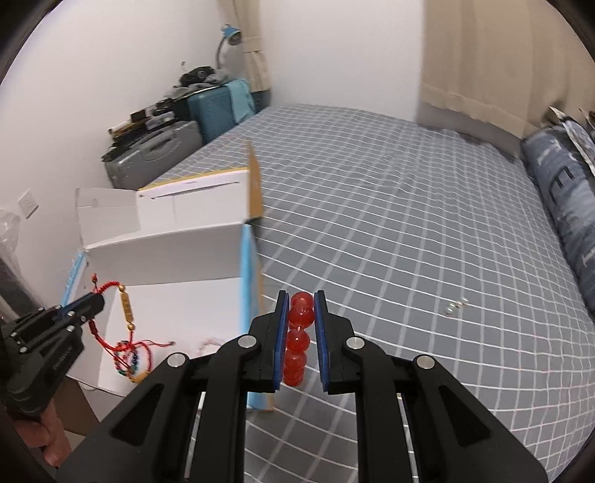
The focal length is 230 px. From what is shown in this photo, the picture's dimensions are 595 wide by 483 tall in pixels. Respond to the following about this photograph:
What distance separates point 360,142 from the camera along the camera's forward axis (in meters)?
0.831

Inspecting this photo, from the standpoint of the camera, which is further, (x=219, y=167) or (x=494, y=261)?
(x=219, y=167)

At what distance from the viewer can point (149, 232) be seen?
0.963ft

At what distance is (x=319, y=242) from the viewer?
452 mm

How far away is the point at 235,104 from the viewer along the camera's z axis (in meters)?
1.002

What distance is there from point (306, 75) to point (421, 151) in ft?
2.424

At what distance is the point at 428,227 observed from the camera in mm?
483

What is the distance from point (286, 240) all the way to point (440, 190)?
0.502m

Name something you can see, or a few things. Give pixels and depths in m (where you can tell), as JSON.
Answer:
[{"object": "red bead bracelet", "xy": [299, 334]}, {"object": "box", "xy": [167, 238], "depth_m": 0.299}, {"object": "pillow", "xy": [569, 201]}, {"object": "grey checked bedspread", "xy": [409, 223], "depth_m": 0.492}]

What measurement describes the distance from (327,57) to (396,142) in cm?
59.6

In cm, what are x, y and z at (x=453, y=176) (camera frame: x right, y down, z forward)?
(52.7, -23.2, 65.6)

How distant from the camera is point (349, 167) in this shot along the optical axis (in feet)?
2.286

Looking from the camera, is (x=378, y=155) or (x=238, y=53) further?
(x=238, y=53)

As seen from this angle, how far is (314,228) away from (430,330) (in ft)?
0.991

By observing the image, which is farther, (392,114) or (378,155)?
(392,114)

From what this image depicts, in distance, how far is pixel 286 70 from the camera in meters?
1.010

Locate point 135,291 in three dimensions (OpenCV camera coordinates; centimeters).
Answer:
(-33.5, 9.8, 35.9)

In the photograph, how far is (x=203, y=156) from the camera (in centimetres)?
81.9
